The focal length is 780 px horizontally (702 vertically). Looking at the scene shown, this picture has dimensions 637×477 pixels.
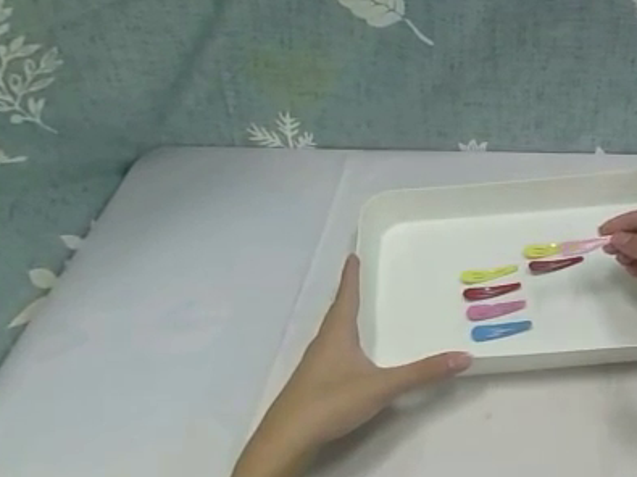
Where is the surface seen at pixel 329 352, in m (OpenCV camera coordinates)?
(0.009, 0.087, 0.573)

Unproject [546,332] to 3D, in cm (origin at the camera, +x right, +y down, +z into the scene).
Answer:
(16.9, 8.3, 58.8)

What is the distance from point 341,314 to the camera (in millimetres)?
603

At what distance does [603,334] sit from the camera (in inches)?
22.35

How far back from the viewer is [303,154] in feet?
2.68

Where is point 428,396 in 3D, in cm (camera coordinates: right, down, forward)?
(8.0, 13.0, 59.5)

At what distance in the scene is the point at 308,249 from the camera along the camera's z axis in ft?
2.38

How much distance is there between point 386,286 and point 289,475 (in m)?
0.20

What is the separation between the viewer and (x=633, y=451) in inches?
20.59

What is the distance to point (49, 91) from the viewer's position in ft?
2.34

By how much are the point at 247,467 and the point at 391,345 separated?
0.15m

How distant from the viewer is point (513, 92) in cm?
68.4

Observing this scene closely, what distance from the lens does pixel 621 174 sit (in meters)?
0.64

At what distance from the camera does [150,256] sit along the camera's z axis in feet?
2.54
